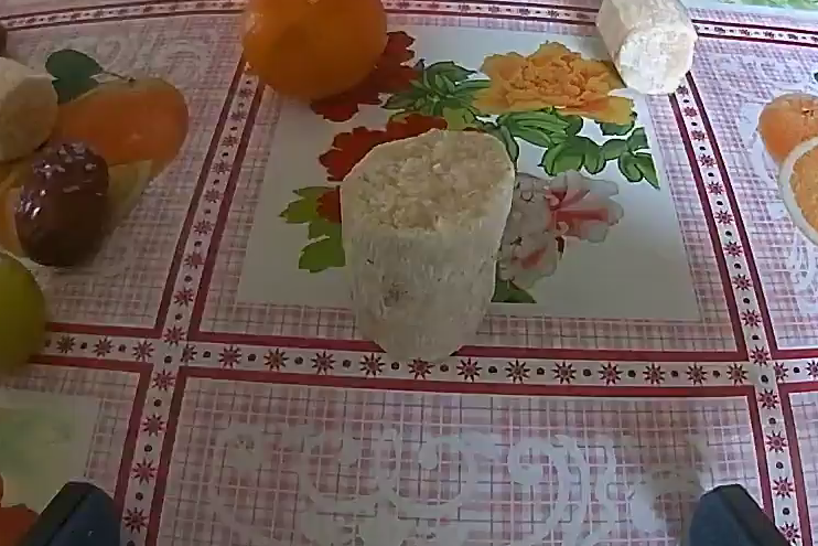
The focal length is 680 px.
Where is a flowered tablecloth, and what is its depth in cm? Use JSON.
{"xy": [626, 442], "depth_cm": 11.8}
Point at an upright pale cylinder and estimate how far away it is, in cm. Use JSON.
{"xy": [423, 243], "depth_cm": 10.3}
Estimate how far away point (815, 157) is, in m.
0.16
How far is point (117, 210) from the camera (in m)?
0.15
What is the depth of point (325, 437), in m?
0.12
